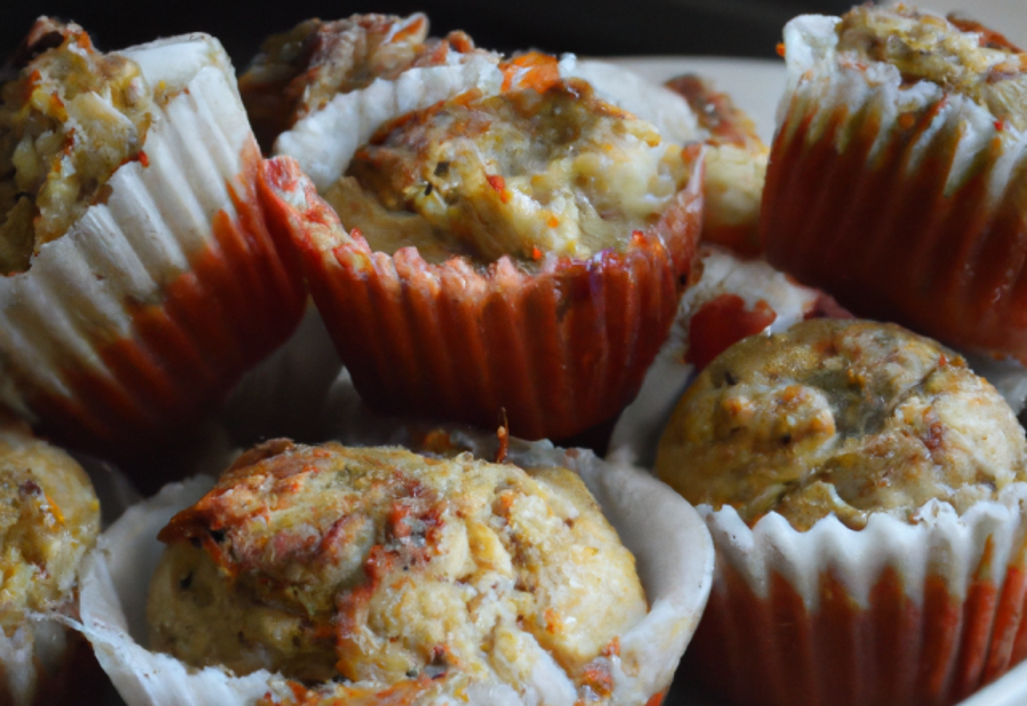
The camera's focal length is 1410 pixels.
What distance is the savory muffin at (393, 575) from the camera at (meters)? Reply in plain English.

Depth: 0.164 m.

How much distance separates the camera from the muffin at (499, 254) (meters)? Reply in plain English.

Approximately 0.196 m.

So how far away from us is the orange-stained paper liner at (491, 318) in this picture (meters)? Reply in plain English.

That's 0.195 m.

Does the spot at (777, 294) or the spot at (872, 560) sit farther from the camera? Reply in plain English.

The spot at (777, 294), by depth.

